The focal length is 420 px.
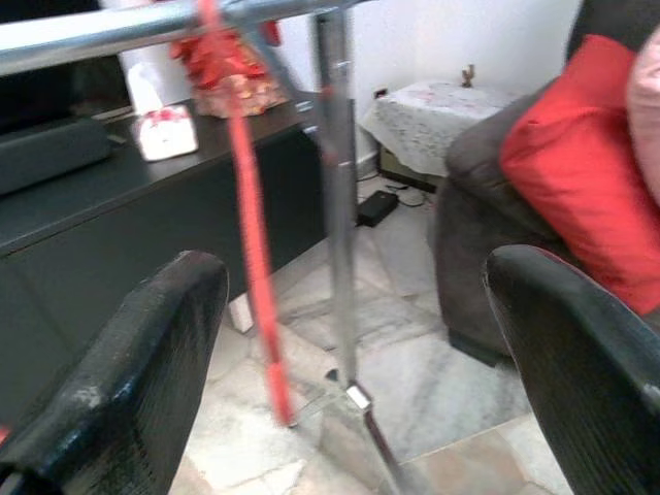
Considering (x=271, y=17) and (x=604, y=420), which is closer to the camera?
(x=604, y=420)

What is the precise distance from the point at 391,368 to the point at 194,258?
0.998 m

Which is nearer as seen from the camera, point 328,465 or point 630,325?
point 630,325

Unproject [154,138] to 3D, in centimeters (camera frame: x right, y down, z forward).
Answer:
(-34.4, -20.4, 78.9)

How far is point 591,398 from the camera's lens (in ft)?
0.216

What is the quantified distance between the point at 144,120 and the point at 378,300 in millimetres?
767

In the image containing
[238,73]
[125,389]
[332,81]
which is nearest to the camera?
[125,389]

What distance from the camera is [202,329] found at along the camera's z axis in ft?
0.279

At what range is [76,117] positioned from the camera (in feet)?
2.650

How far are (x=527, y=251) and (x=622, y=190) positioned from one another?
0.633m

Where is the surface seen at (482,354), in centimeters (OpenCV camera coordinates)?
(35.0, 25.8, 100.5)

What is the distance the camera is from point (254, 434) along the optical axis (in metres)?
0.918

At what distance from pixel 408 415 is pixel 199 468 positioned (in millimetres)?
458

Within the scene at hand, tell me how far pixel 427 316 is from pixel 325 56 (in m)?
0.928

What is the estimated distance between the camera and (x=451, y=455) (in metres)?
0.850

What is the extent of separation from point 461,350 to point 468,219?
0.385 meters

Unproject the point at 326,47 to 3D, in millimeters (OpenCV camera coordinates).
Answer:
(-8, -163, 344)

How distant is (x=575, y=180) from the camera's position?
606 mm

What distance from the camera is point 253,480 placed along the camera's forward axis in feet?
2.755

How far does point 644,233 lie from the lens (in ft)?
1.979

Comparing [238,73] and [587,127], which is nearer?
[587,127]

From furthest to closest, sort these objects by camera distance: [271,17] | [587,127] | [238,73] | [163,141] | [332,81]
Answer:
[238,73]
[163,141]
[587,127]
[332,81]
[271,17]

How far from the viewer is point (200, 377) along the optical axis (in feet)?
0.280
